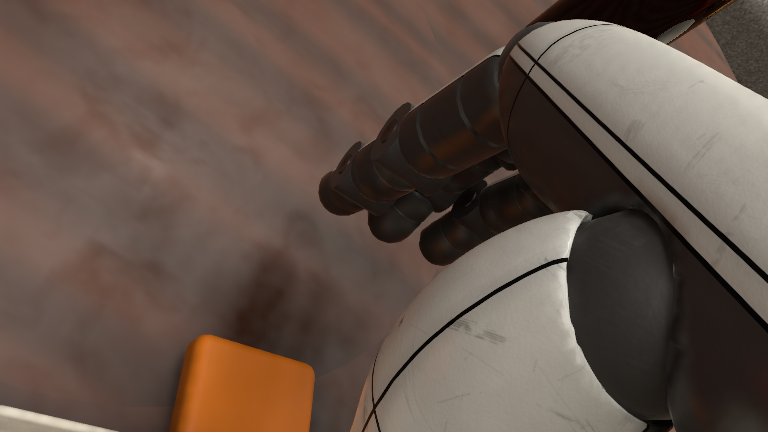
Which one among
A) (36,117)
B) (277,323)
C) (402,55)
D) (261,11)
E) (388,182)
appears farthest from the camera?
(402,55)

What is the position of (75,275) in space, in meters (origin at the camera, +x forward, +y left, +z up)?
(0.246, 0.106, -0.021)

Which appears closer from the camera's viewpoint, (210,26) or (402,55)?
(210,26)

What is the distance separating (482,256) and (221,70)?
24.1cm

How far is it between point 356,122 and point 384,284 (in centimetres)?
8.8

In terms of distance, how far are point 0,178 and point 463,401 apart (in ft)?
0.663

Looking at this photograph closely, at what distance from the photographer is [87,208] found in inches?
10.19

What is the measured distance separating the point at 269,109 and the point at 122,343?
0.133 metres

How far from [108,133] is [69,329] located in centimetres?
8.0

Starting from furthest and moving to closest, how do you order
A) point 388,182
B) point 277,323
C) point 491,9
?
point 491,9 → point 277,323 → point 388,182

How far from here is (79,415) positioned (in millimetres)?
228

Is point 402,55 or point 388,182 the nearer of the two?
point 388,182

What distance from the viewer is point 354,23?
400 millimetres

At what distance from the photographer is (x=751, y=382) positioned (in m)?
0.081

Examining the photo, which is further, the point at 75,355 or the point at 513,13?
the point at 513,13

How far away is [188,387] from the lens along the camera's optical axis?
0.791 feet

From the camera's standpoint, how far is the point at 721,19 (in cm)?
189.3

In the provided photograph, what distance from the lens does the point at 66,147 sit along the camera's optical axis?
10.37 inches

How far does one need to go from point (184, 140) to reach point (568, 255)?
0.738 ft

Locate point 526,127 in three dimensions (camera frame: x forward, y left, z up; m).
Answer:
(0.143, -0.029, 0.018)

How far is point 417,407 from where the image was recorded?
4.43 inches

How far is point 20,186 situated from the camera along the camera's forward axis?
0.811 feet

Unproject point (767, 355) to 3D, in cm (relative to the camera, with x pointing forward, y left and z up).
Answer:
(8.0, -4.3, -1.6)
